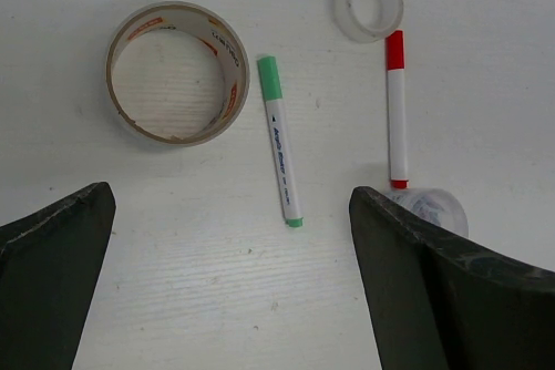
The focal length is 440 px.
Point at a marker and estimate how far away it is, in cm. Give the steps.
Location: (267, 64)
Endpoints: (266, 56), (295, 226)
Apparent span = √((295 - 266)² + (226 - 56)²) = 172 px
True span ≈ 12.2 cm
Depth = focal length · true span / apparent span = 440 · 12.2 / 172 = 31.2 cm
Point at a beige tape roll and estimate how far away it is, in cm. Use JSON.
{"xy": [191, 19], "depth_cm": 27.0}
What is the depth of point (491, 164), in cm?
37.2
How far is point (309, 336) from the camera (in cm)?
32.2
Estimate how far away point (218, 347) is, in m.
0.302
